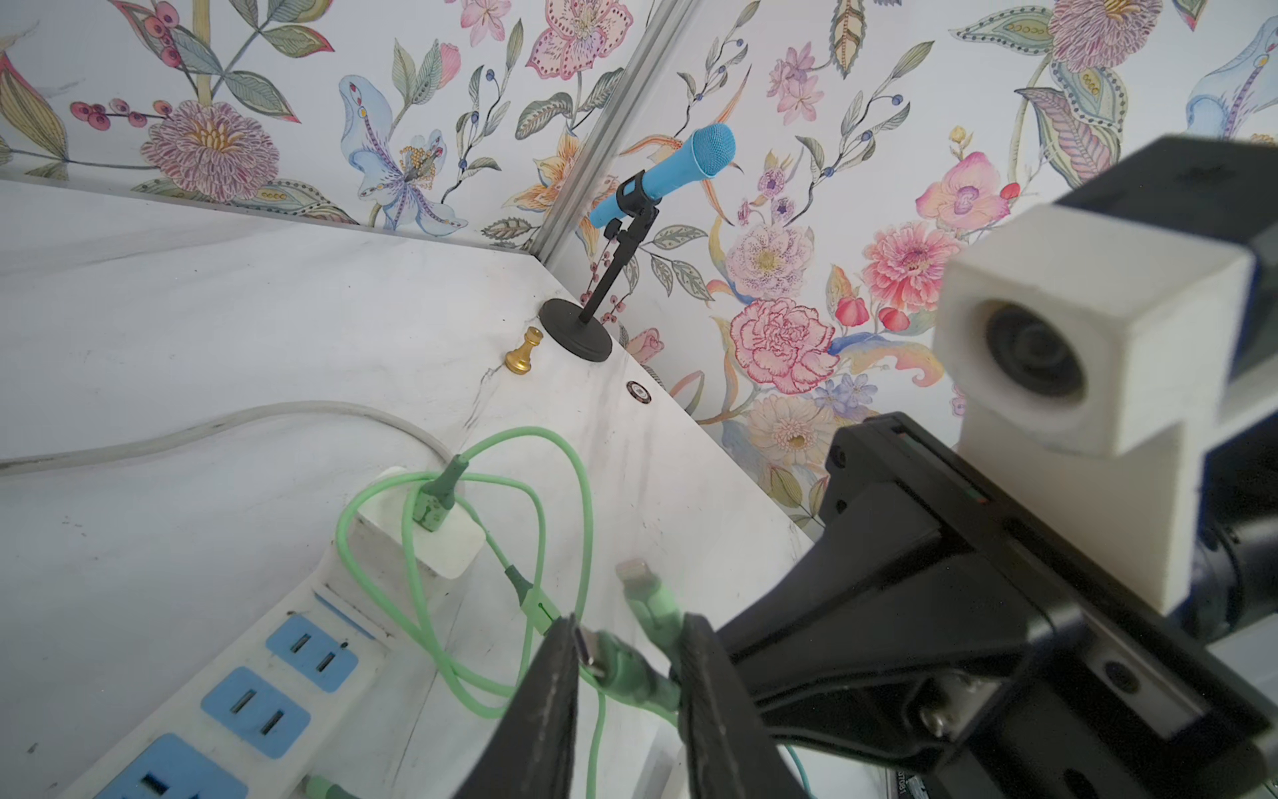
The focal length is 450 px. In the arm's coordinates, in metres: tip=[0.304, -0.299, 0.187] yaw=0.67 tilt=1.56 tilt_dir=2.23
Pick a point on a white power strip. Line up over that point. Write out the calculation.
White power strip: pixel (233, 739)
Where the gripper would land: (633, 643)
Offset right in the image ≈ -0.067 m
Offset up in the image ≈ 0.024 m, ignoring height (the point only appears below the landing spot because of the viewpoint)
Image right, in the arm's axes = (cos(yaw), sin(yaw)) = (cos(0.67), sin(0.67)) = (0.784, 0.621)
Image up, in the arm's axes = (-sin(yaw), cos(yaw)) = (-0.621, 0.784)
Move = offset right · image right + offset up · image up = -0.067 · (0.784, 0.621) + 0.024 · (-0.621, 0.784) = (-0.067, -0.023) m
Target = tip + move = (0.304, -0.299) + (-0.067, -0.023) = (0.237, -0.322) m
Distance to move = √((-0.067)² + (-0.023)²) = 0.071 m
Already lined up (within 0.02 m)? 0.071 ≥ 0.02, so no
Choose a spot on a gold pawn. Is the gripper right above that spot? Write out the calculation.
Gold pawn: pixel (521, 356)
Where the gripper would land: (633, 643)
Offset right in the image ≈ -0.037 m
Offset up in the image ≈ 0.372 m
Image right, in the arm's axes = (cos(yaw), sin(yaw)) = (cos(0.67), sin(0.67)) = (0.784, 0.621)
Image up, in the arm's axes = (-sin(yaw), cos(yaw)) = (-0.621, 0.784)
Move = offset right · image right + offset up · image up = -0.037 · (0.784, 0.621) + 0.372 · (-0.621, 0.784) = (-0.260, 0.269) m
Target = tip + move = (0.304, -0.299) + (-0.260, 0.269) = (0.044, -0.030) m
Distance to move = √((-0.260)² + 0.269²) = 0.374 m
Lined up (within 0.02 m)? 0.374 ≥ 0.02, so no
